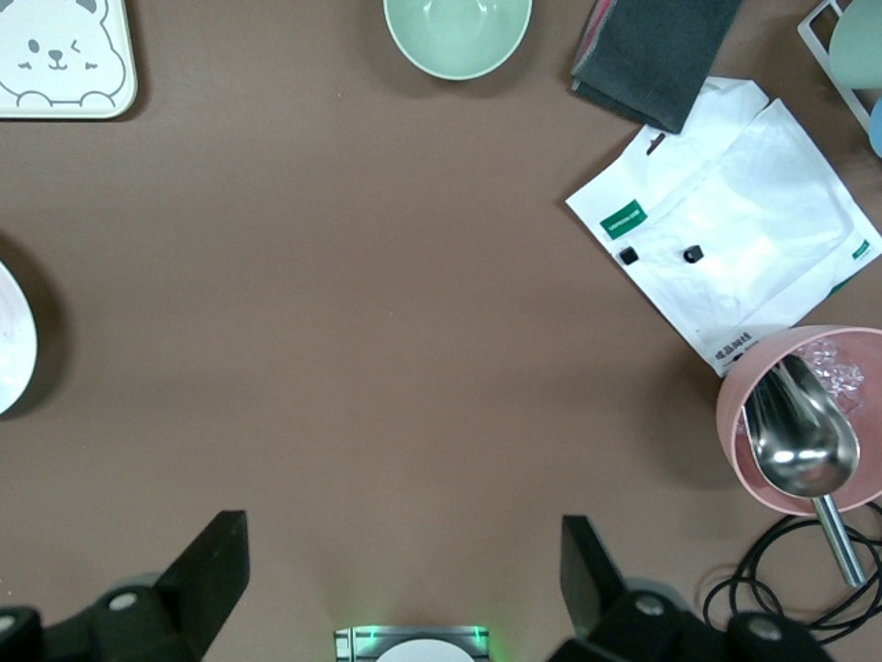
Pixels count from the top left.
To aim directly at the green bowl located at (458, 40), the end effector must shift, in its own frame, up.
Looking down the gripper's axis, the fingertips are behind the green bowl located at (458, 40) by 34.2 centimeters.
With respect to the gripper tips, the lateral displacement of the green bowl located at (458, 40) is 2.6 centimeters to the right.
